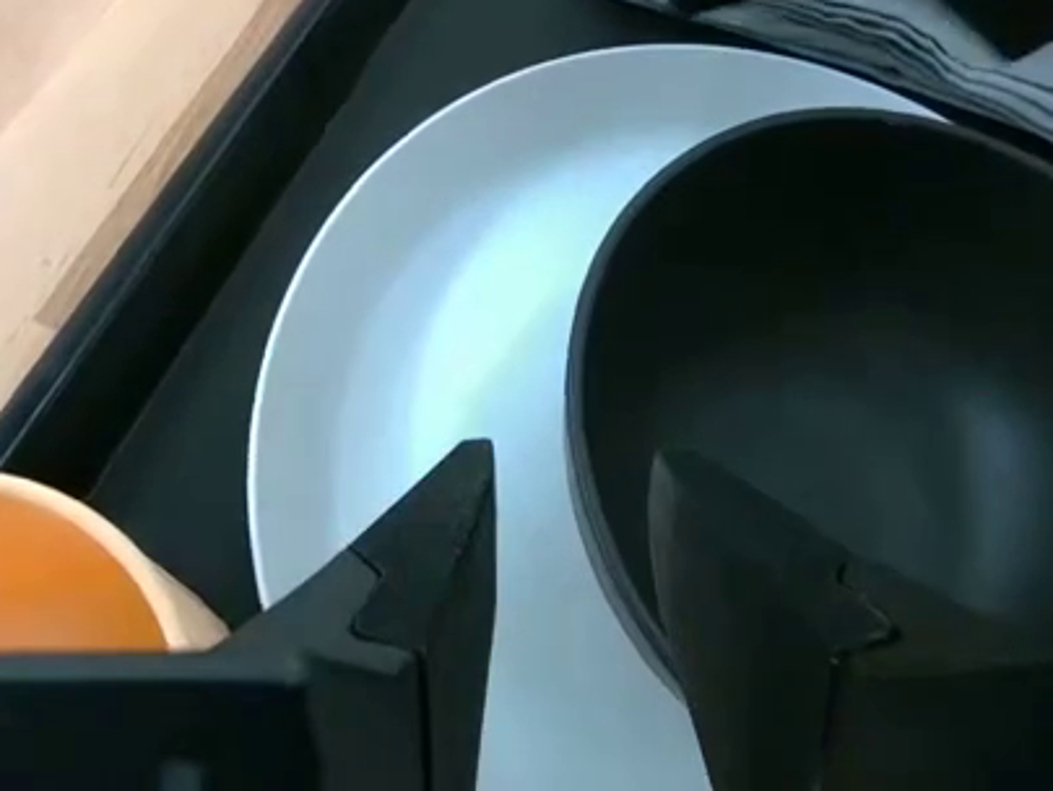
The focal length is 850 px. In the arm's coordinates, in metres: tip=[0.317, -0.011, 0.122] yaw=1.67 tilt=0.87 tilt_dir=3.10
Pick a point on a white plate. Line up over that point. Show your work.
White plate: at (417, 349)
Where the gripper would land: (465, 630)
Gap right in the picture: about -0.017 m
Gap up in the picture: about 0.073 m
Picture right, in the arm's axes = (cos(yaw), sin(yaw)) = (cos(1.67), sin(1.67)) = (-0.099, 0.995)
Picture up, in the arm's axes = (-sin(yaw), cos(yaw)) = (-0.995, -0.099)
Move = gap right * picture right + gap up * picture up = -0.017 * (-0.099, 0.995) + 0.073 * (-0.995, -0.099) = (-0.071, -0.024) m
New position = tip + move = (0.317, -0.011) + (-0.071, -0.024) = (0.246, -0.035) m
Length of the move = sqrt((-0.071)^2 + (-0.024)^2) = 0.075 m
Lined up before moving (within 0.02 m)? 0.075 >= 0.02, so no
